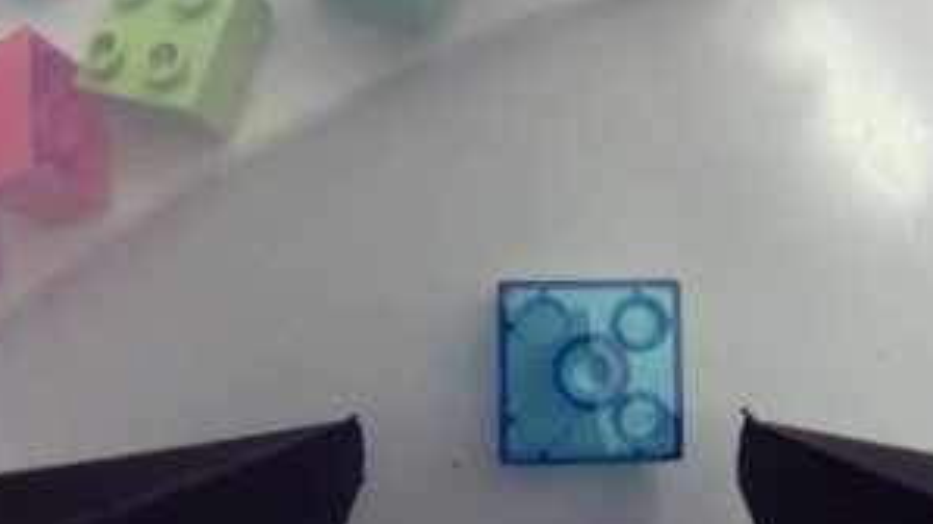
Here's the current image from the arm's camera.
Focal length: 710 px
width of the translucent blue duplo brick? Report lengths in mm. A rough figure will do.
31
